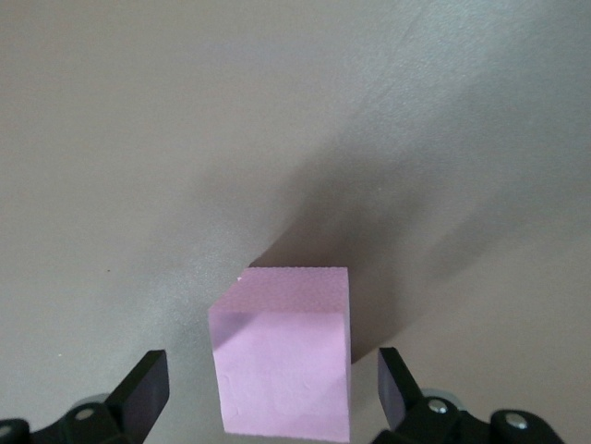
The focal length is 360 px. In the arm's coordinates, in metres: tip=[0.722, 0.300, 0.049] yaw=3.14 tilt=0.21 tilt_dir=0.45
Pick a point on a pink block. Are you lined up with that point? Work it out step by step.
Pink block: pixel (280, 323)
Where the gripper would land: (274, 353)
Offset right in the picture ≈ 0.005 m
Offset up in the picture ≈ 0.020 m
Picture right, in the arm's axes = (cos(yaw), sin(yaw)) = (cos(3.14), sin(3.14)) = (-1.000, 0.002)
Picture up, in the arm's axes = (-sin(yaw), cos(yaw)) = (-0.002, -1.000)
Move = offset right × picture right + offset up × picture up = 0.005 × (-1.000, 0.002) + 0.020 × (-0.002, -1.000) = (-0.005, -0.020) m
Target = tip + move = (0.722, 0.300) + (-0.005, -0.020) = (0.717, 0.280) m
Length of the move = √((-0.005)² + (-0.020)²) = 0.021 m
Lined up (within 0.02 m)? 0.021 ≥ 0.02, so no
